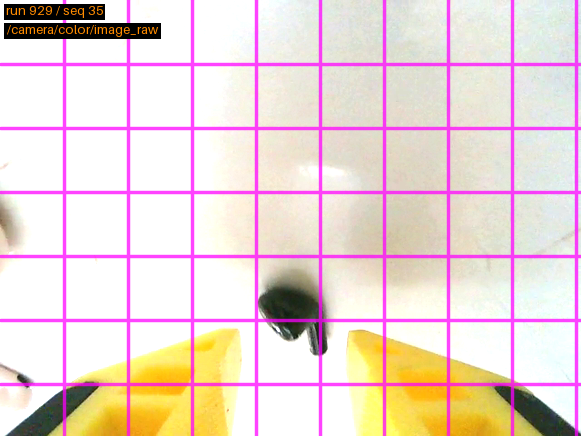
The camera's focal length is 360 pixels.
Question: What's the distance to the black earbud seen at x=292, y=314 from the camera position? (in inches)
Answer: 4.0

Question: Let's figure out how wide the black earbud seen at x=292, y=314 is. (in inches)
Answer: 0.6

